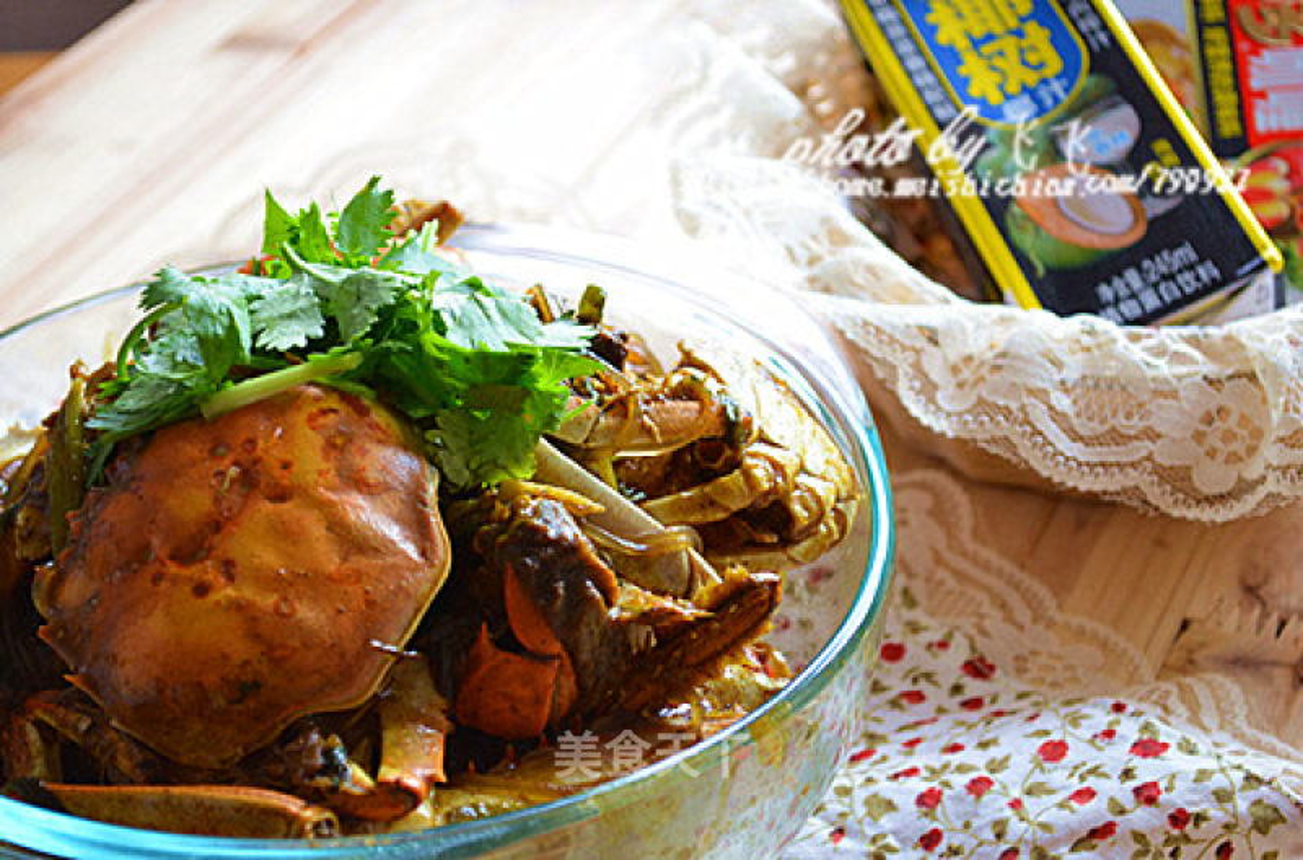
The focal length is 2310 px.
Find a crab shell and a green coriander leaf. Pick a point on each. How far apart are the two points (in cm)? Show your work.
Crab shell: pixel (248, 572), depth ≈ 56.1 cm
Green coriander leaf: pixel (220, 321), depth ≈ 58.9 cm
Difference across the image ≈ 6.3 cm
Depth difference = 58.9 − 56.1 = 2.8 cm
Distance = √(difference across the image² + depth difference²) = √(6.3² + 2.8²) = 6.9 cm
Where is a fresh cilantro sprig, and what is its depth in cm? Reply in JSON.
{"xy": [352, 339], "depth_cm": 59.4}
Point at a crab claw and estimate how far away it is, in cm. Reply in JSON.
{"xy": [196, 808], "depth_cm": 55.0}
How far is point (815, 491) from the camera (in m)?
0.664
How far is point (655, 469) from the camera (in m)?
0.660
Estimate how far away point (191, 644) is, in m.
0.557
